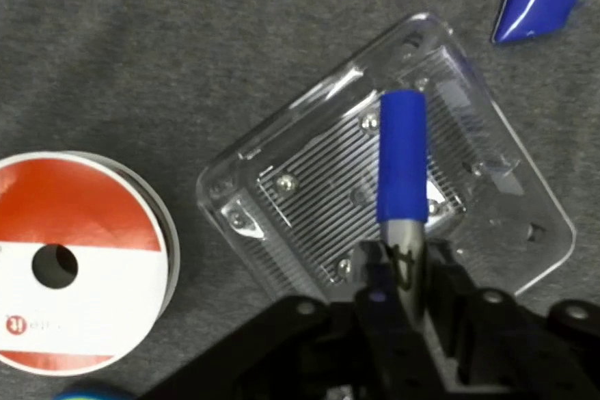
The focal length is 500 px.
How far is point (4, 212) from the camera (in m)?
0.212
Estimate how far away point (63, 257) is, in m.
0.222
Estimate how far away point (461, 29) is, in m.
0.233
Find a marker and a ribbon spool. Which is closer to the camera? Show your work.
Marker: at (403, 154), depth ≈ 17.0 cm
Ribbon spool: at (97, 269), depth ≈ 21.8 cm
Depths: 17.0 < 21.8
Closer to the camera: marker
